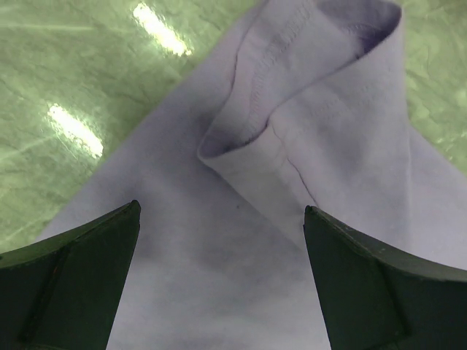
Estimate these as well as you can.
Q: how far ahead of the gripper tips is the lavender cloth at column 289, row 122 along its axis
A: 4 centimetres
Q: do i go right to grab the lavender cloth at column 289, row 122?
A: Yes
